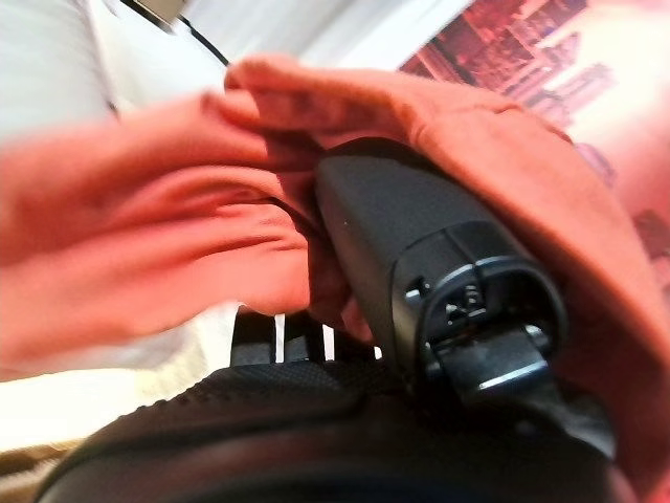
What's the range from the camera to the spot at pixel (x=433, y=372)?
about 5.3 cm
